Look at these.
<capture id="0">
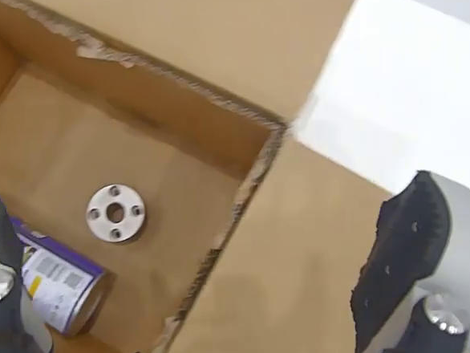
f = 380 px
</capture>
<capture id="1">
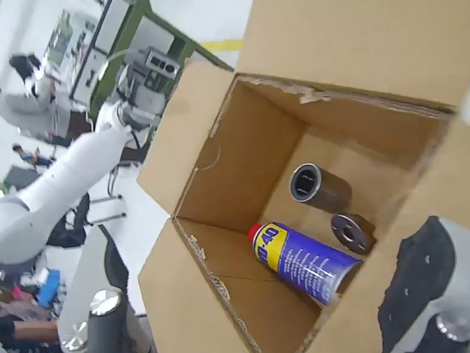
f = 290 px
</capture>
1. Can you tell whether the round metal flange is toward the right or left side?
right
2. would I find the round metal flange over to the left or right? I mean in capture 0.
left
